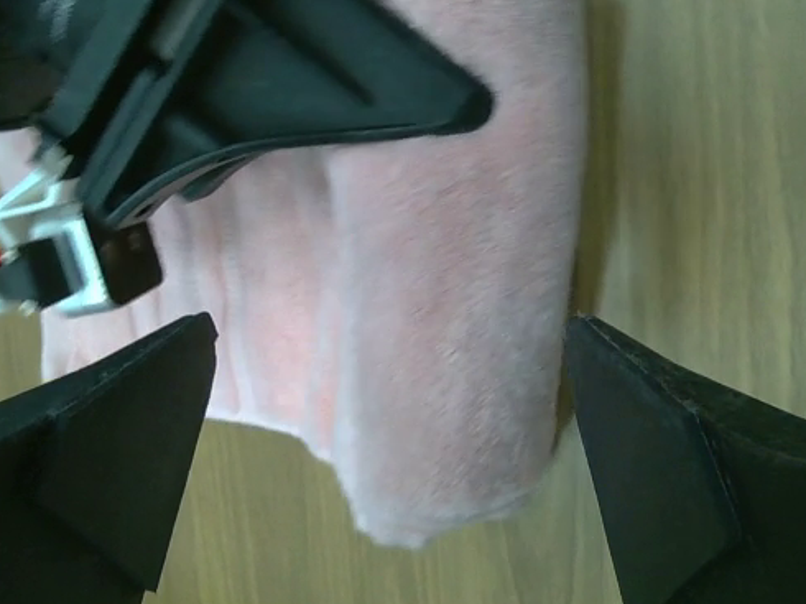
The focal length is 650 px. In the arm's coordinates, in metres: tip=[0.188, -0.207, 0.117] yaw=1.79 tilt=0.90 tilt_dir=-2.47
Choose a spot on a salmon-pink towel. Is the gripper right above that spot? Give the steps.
Salmon-pink towel: pixel (443, 264)
Where the gripper would land: (474, 293)
Offset right in the image ≈ -0.009 m
Offset up in the image ≈ 0.008 m
Image right, in the arm's axes = (cos(yaw), sin(yaw)) = (cos(1.79), sin(1.79)) = (-0.217, 0.976)
Image up, in the arm's axes = (-sin(yaw), cos(yaw)) = (-0.976, -0.217)
Move = offset right × image right + offset up × image up = -0.009 × (-0.217, 0.976) + 0.008 × (-0.976, -0.217) = (-0.006, -0.011) m
Goal = tip + move = (0.188, -0.207) + (-0.006, -0.011) = (0.182, -0.218) m
Length of the move = √((-0.006)² + (-0.011)²) = 0.013 m
Lined up (within 0.02 m)? 0.013 < 0.02, so yes
